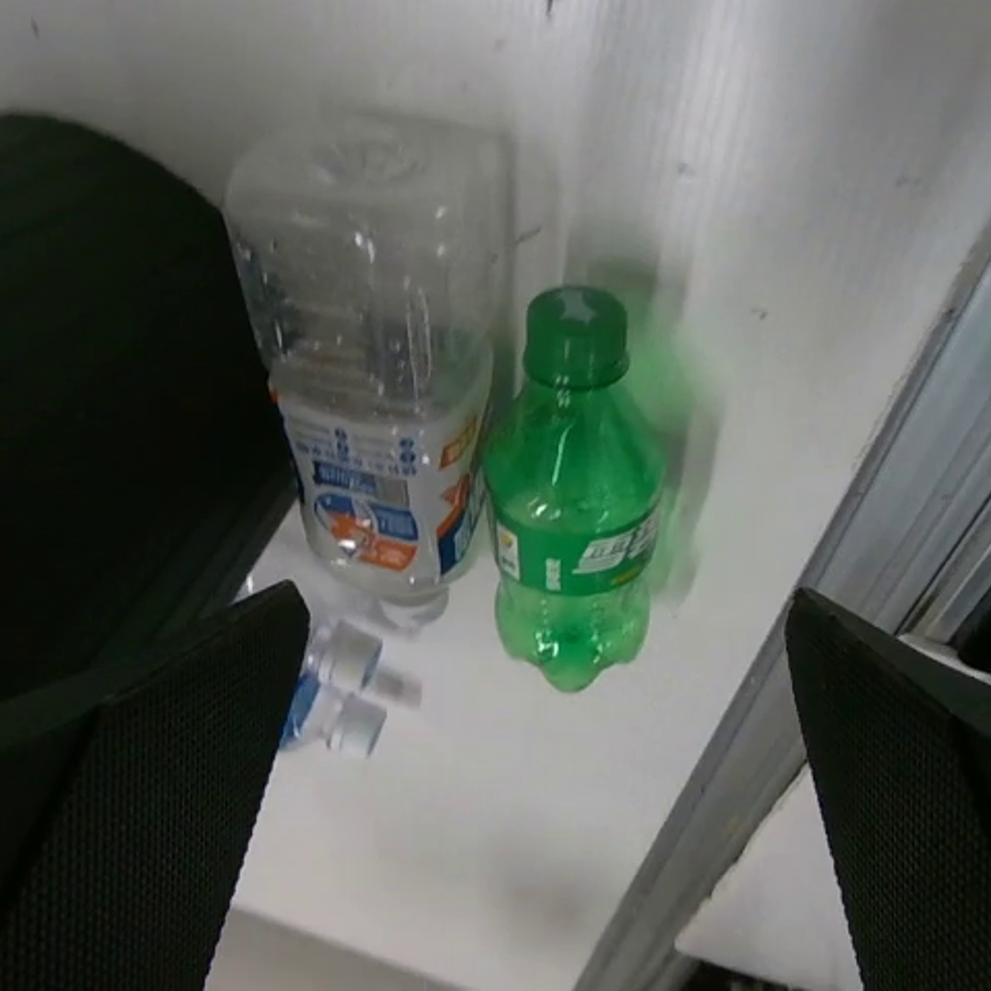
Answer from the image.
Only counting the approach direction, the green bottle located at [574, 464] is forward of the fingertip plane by 3.5 in.
